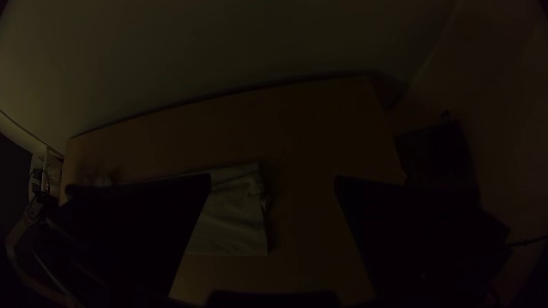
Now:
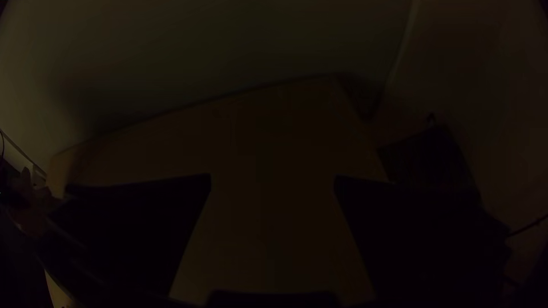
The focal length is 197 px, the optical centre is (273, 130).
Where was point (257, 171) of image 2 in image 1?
[294, 169]
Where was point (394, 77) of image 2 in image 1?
[419, 78]
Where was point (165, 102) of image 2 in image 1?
[196, 89]
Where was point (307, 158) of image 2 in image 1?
[340, 159]
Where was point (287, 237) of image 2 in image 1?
[318, 230]
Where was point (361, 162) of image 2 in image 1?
[385, 167]
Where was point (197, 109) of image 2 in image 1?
[232, 99]
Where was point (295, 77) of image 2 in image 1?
[329, 71]
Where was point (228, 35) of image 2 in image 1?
[270, 29]
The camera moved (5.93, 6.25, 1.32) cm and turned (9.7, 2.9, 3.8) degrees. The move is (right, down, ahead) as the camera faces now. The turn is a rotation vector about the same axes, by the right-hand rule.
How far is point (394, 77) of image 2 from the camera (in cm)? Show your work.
In image 1: (419, 78)
Lens distortion: too large to triangulate
Depth by eye ≈ 59.3 cm
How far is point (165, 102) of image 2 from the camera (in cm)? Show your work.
In image 1: (196, 89)
Lens distortion: too large to triangulate
Depth by eye ≈ 47.0 cm
